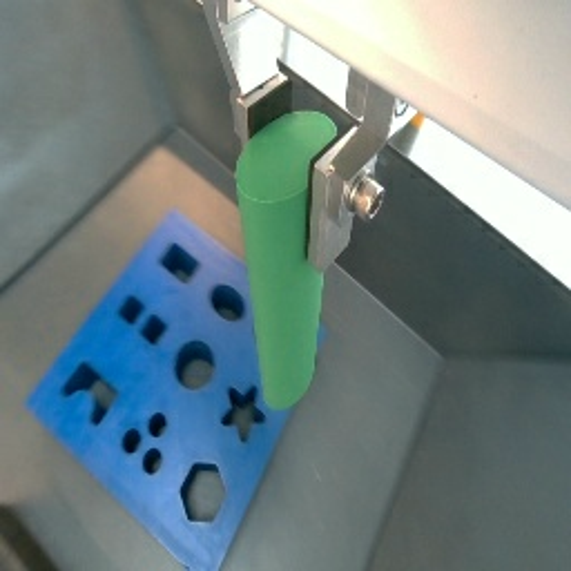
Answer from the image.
**Question:** At what distance from the camera does the spot at (478, 331) appear?
**Answer:** 42.6 cm

**Question:** From where the camera is, is the spot at (83, 337) the more distant one compared to the spot at (152, 217)?
**Answer:** nope

**Question:** What's the range from the camera to the spot at (340, 262)?
**Answer:** 50.3 cm

**Question:** What's the depth of the spot at (168, 150) in this frame?
**Answer:** 54.5 cm

**Question:** Find the real distance, not the image one, between the spot at (340, 262) and the spot at (293, 186).
**Answer:** 39.4 cm

**Question:** Is the spot at (293, 186) nearer to the point the photo was taken from than the spot at (215, 83)?
**Answer:** yep

**Question:** What distance separates the spot at (478, 331) from the spot at (168, 150)?
**Answer:** 48.1 cm

